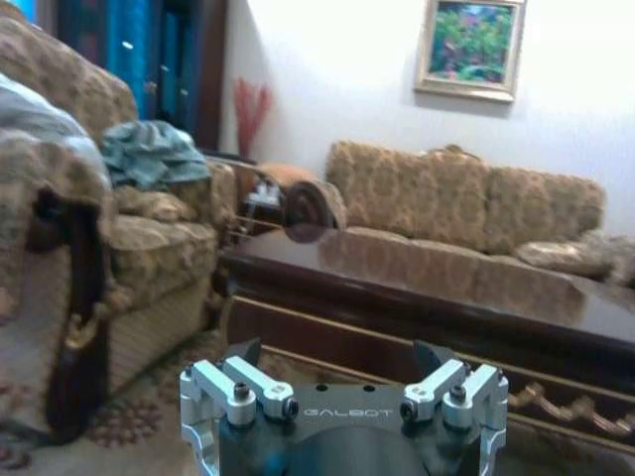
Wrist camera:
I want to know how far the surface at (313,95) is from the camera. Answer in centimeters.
299.5cm
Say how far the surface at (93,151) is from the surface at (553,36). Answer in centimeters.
321.5cm
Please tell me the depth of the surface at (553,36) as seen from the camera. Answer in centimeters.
260.0cm
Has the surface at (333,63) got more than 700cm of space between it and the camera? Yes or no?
no
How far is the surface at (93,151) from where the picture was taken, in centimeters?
108.6cm
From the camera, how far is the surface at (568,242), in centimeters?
232.8cm
